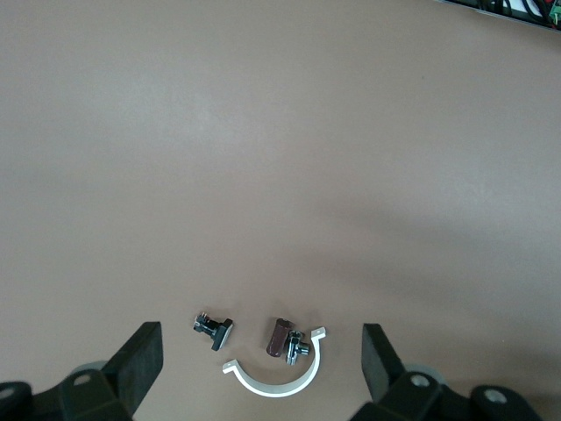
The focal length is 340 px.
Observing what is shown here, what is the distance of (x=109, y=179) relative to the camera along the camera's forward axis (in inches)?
23.05

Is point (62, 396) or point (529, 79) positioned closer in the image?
point (62, 396)

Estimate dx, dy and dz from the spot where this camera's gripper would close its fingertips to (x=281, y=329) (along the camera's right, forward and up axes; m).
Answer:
(0.008, 0.432, -0.140)

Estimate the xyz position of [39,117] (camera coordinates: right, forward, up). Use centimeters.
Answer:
(-41.4, 57.3, 16.5)

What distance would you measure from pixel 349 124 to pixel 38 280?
0.621 metres

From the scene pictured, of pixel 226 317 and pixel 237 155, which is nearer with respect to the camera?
pixel 237 155

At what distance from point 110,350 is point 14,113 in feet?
1.477

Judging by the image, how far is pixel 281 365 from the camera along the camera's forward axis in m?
0.627

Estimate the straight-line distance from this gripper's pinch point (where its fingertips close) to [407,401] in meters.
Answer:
0.083

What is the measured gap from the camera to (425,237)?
586 mm

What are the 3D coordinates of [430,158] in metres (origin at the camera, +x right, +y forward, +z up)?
(0.247, 0.567, 0.094)

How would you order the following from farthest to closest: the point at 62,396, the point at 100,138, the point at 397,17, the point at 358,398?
1. the point at 358,398
2. the point at 100,138
3. the point at 397,17
4. the point at 62,396

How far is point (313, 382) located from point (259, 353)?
0.116m

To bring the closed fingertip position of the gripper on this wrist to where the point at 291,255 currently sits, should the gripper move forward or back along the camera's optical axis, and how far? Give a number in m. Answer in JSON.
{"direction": "forward", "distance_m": 0.433}

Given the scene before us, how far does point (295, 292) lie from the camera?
0.606m

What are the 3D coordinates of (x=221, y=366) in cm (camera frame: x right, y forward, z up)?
(-11.5, 63.1, -28.3)

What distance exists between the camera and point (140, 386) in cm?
12.9

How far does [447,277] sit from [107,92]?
2.179 feet

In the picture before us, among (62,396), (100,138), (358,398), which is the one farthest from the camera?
(358,398)

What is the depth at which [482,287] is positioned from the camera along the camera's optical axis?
23.47 inches

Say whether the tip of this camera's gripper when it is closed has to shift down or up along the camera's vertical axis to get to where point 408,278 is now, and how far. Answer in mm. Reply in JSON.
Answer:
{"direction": "down", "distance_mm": 51}

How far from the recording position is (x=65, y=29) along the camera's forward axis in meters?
0.552

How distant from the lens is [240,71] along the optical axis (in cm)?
55.5

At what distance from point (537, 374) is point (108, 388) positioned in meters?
0.771

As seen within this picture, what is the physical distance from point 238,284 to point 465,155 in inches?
17.54

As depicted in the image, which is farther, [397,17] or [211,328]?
[211,328]

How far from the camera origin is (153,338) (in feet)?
0.463
